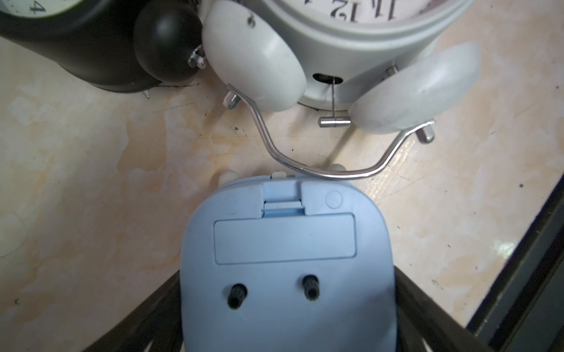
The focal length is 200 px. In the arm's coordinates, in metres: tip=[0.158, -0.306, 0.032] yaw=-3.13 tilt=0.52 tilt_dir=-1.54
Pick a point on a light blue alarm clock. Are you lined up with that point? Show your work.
Light blue alarm clock: at (287, 259)
Where the gripper would land: (284, 279)
Gap right in the picture ~ 0.001 m
Gap up in the picture ~ 0.015 m
Picture right, in the arm's axes = (cos(yaw), sin(yaw)) = (cos(-3.13), sin(-3.13)) = (-1.000, -0.012)
Picture up, in the arm's axes = (-sin(yaw), cos(yaw)) = (0.012, -1.000)
Move = gap right * picture right + gap up * picture up = 0.001 * (-1.000, -0.012) + 0.015 * (0.012, -1.000) = (-0.001, -0.015) m
New position = tip + move = (0.158, -0.306) + (-0.001, -0.015) = (0.157, -0.321) m
Distance to move = sqrt((-0.001)**2 + (-0.015)**2) = 0.015 m
Lined up (within 0.02 m)? 0.015 < 0.02, so yes
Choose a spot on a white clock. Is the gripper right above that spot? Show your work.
White clock: at (351, 52)
Where the gripper would land: (284, 279)
Gap right in the picture ~ 0.028 m
Gap up in the picture ~ 0.094 m
Picture right, in the arm's axes = (cos(yaw), sin(yaw)) = (cos(-3.13), sin(-3.13)) = (-1.000, -0.012)
Picture up, in the arm's axes = (-sin(yaw), cos(yaw)) = (0.012, -1.000)
Move = gap right * picture right + gap up * picture up = 0.028 * (-1.000, -0.012) + 0.094 * (0.012, -1.000) = (-0.027, -0.094) m
New position = tip + move = (0.158, -0.306) + (-0.027, -0.094) = (0.131, -0.400) m
Distance to move = sqrt((-0.027)**2 + (-0.094)**2) = 0.098 m
Lined up (within 0.02 m)? 0.098 >= 0.02, so no
